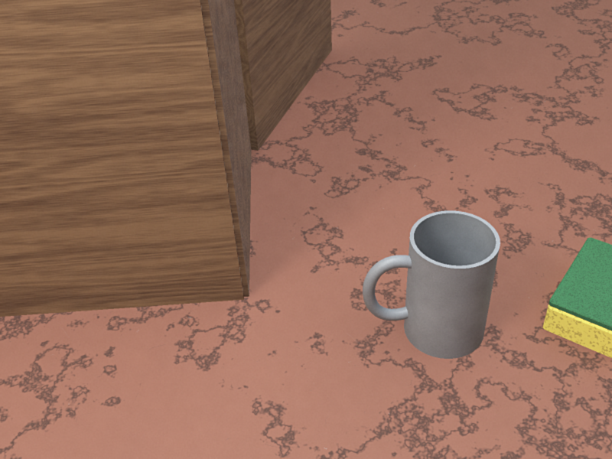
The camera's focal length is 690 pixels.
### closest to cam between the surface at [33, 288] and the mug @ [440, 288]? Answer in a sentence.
The mug @ [440, 288] is closer to the camera.

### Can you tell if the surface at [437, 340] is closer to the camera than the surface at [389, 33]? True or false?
true

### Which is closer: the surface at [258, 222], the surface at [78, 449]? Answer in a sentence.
I'd say the surface at [78, 449].

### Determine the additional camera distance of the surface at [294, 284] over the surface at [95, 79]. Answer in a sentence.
The surface at [294, 284] is 158 millimetres farther back.

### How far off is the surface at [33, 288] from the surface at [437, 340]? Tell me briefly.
About 348 millimetres apart.

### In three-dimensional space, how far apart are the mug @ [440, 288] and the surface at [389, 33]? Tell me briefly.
Roughly 625 millimetres.

